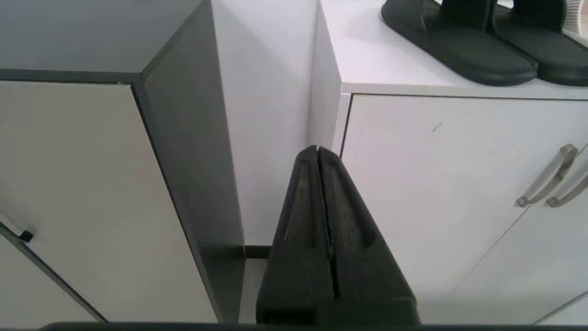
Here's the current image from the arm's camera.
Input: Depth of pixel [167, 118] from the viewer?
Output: 28.2 centimetres.
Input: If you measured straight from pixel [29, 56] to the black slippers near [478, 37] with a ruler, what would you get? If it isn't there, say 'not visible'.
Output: 38.6 centimetres.
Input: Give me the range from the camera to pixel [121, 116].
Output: 24.6 centimetres.
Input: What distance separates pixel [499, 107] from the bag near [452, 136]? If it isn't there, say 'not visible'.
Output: not visible
